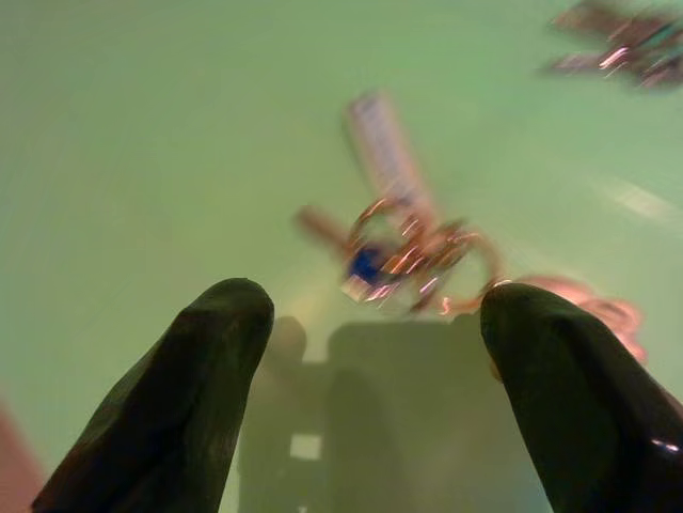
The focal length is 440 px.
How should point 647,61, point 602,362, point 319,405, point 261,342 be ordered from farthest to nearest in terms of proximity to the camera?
point 647,61, point 319,405, point 261,342, point 602,362

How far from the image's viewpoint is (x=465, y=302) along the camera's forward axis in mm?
129

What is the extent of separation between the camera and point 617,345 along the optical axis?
69mm

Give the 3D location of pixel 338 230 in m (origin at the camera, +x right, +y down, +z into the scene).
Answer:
(-0.002, -0.008, 0.148)

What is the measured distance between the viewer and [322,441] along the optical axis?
0.122m

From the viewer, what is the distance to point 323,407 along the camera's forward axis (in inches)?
4.97

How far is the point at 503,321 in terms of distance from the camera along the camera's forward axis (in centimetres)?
9.3

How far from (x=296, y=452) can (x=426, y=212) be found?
8.4 centimetres

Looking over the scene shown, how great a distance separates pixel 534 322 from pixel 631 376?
0.76 inches

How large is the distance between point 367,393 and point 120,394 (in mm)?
77

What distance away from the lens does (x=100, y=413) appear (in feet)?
0.203

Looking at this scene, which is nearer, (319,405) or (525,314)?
(525,314)

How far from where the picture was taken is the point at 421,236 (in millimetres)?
140

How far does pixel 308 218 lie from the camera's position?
0.500ft

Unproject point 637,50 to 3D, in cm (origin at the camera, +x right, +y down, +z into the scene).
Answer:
(11.7, -8.1, 17.2)

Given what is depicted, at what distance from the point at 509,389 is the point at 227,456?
0.057 metres

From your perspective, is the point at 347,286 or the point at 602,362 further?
the point at 347,286

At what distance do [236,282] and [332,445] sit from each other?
0.054m

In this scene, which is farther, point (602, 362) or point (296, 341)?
point (296, 341)

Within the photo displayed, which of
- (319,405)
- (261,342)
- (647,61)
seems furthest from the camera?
(647,61)

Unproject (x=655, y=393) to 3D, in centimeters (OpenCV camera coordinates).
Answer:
(4.4, 2.0, 6.1)

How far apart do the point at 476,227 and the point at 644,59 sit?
106 millimetres

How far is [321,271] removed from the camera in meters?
0.144
